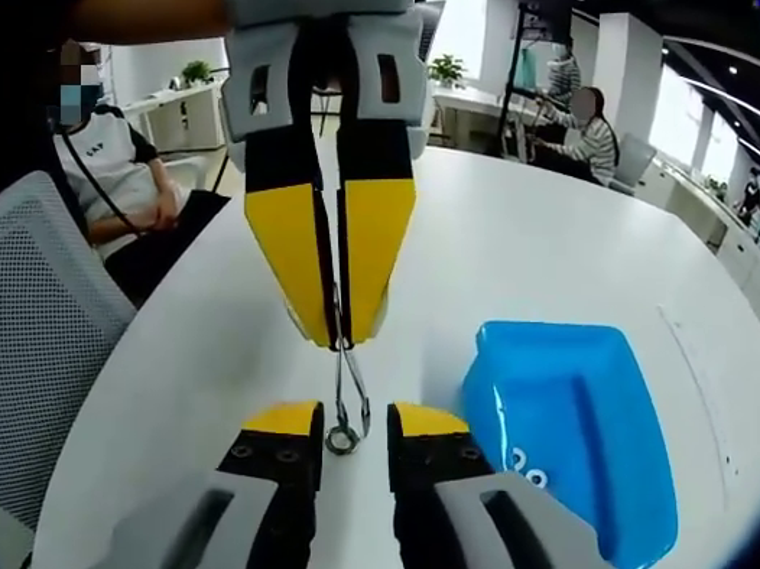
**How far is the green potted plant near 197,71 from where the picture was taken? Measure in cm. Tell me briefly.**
The camera is 267.6 cm from the green potted plant near 197,71.

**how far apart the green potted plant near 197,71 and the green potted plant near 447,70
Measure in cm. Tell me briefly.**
I'd say 279.1 cm.

